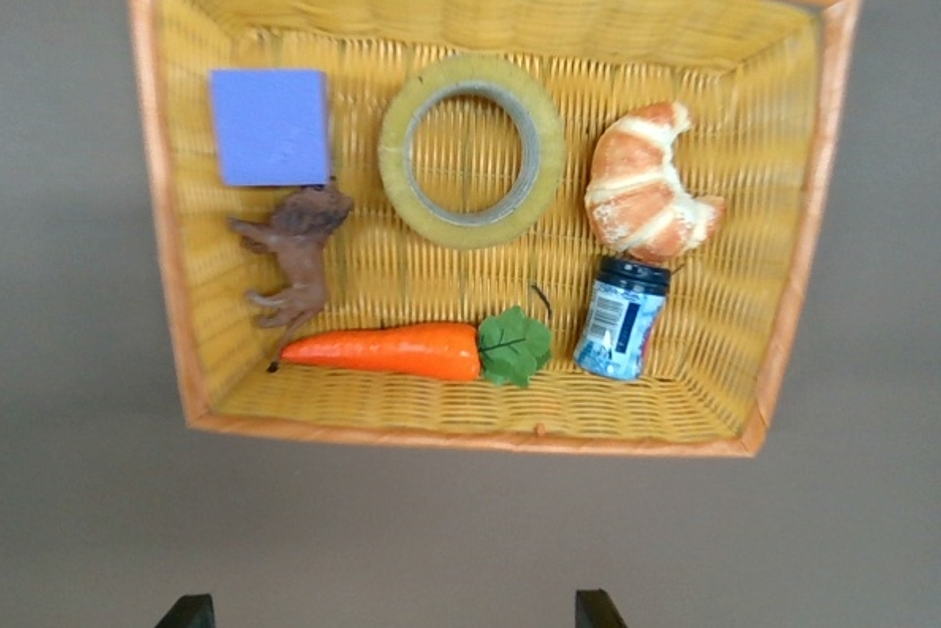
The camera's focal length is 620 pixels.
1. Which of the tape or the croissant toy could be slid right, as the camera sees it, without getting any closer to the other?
the croissant toy
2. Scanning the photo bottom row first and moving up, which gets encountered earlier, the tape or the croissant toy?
the croissant toy
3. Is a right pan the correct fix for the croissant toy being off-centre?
yes
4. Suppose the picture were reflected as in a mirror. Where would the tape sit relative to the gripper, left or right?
left
